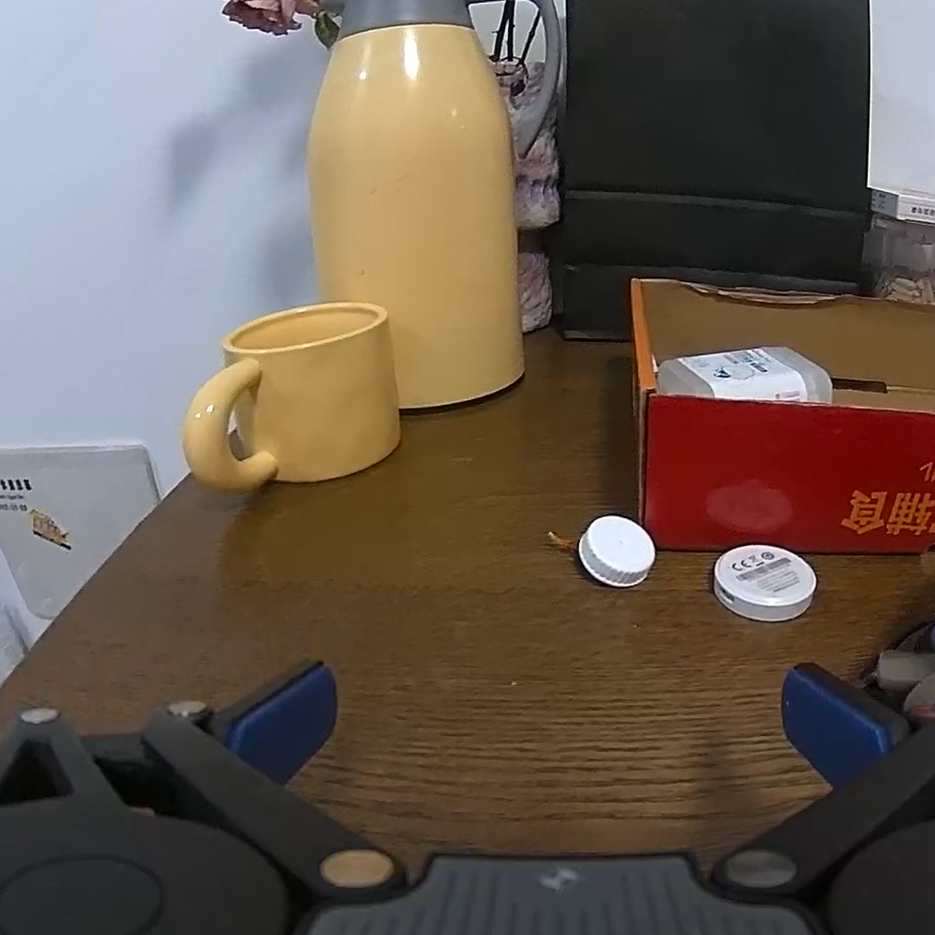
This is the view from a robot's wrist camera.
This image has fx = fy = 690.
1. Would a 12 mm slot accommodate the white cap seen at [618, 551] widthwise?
No
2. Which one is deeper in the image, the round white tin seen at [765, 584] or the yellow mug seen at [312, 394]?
The yellow mug
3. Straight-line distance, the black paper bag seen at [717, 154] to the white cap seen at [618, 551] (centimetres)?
38.8 cm
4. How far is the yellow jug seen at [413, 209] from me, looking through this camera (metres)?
0.368 m
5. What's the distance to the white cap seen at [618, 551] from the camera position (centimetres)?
26.1 cm
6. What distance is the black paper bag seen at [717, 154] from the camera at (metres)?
0.486 m
